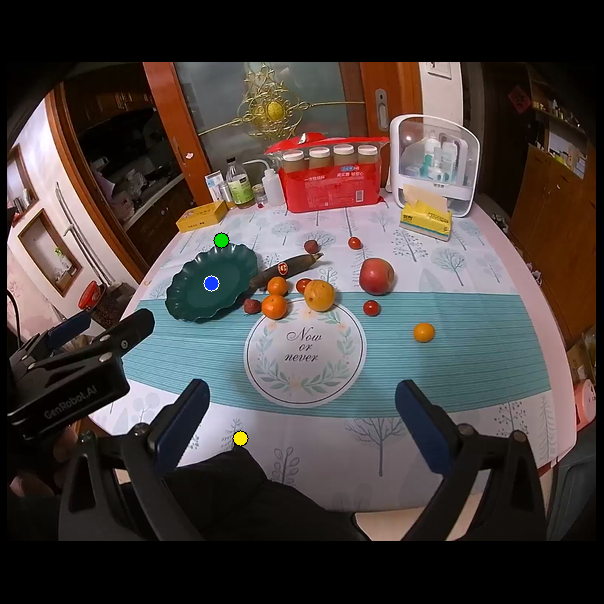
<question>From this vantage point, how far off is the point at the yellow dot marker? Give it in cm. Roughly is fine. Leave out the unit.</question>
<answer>29</answer>
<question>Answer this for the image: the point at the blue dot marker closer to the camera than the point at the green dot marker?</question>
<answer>yes</answer>
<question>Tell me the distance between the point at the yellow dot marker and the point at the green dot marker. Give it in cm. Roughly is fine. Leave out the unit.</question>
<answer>54</answer>
